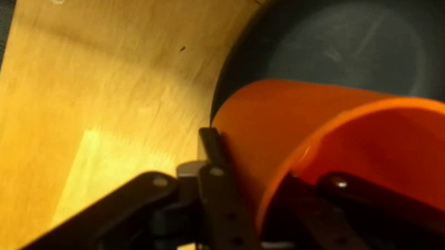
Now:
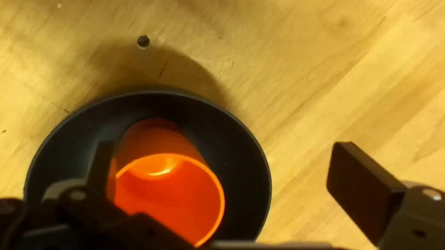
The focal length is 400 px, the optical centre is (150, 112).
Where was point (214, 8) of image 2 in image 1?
out of view
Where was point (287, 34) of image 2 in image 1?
out of view
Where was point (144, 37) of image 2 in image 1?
out of view
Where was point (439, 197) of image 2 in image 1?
on the gripper
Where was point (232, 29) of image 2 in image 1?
out of view
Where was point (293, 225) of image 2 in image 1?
out of view
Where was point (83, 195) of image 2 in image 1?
on the gripper
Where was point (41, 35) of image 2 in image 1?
out of view
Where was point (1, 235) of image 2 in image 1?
on the gripper
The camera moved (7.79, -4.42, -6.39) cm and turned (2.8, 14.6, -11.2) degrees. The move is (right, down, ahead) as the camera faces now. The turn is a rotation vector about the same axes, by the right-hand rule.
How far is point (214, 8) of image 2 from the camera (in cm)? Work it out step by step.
Match in image 1: out of view, so can't triangulate
Estimated depth ≈ 29.0 cm
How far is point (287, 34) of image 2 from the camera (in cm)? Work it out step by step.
Match in image 1: out of view, so can't triangulate
Estimated depth ≈ 30.2 cm
